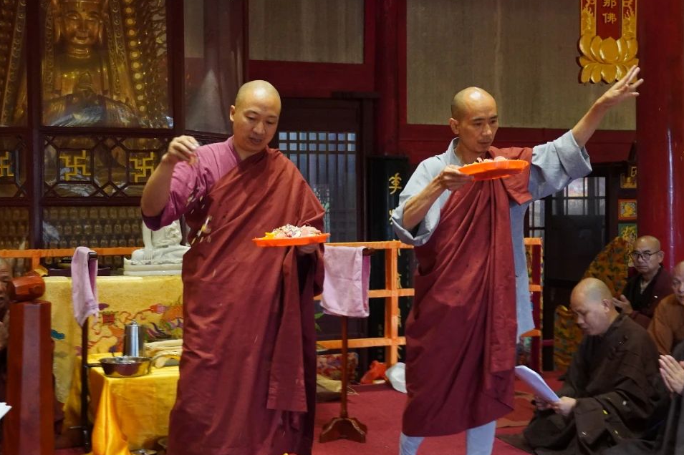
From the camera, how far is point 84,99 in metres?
6.58

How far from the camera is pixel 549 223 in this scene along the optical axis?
33.1 ft

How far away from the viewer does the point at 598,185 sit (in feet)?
32.0

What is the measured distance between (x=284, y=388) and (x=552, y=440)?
6.27 ft

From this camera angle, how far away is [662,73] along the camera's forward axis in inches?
253

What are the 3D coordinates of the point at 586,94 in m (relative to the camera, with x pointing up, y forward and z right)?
(1.43, 10.37, 2.63)

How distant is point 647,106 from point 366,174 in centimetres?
323

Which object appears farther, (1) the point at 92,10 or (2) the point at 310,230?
(1) the point at 92,10

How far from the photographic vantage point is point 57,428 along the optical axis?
508 cm

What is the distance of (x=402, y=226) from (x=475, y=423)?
83 cm

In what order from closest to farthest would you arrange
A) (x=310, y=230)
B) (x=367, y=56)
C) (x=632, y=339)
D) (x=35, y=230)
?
1. (x=310, y=230)
2. (x=632, y=339)
3. (x=35, y=230)
4. (x=367, y=56)

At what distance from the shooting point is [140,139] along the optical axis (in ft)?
21.7

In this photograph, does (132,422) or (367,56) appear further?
(367,56)

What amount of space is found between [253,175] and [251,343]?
1.98ft

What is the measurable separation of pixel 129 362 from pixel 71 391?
688 mm

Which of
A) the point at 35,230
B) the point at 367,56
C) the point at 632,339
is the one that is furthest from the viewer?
the point at 367,56

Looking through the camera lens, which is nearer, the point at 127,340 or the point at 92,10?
the point at 127,340

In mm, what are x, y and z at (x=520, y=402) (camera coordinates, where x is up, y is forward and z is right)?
(-1095, 6055, 1115)

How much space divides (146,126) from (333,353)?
7.68 ft

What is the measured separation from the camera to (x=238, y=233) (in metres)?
3.44

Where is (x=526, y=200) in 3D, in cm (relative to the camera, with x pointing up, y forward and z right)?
(11, 387, 74)

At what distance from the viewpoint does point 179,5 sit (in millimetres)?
6744

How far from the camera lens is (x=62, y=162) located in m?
6.44
